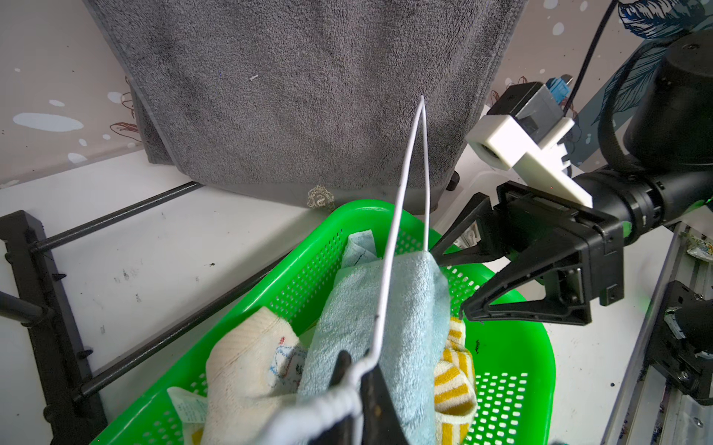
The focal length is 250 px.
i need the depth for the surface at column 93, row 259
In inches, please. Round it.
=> 13 inches
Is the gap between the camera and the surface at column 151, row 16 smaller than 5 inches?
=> No
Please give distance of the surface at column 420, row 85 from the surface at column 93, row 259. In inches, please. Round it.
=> 18 inches
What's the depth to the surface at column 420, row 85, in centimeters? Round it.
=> 26 centimeters
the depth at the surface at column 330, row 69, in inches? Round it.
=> 11 inches
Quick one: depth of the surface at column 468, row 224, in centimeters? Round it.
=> 23 centimeters
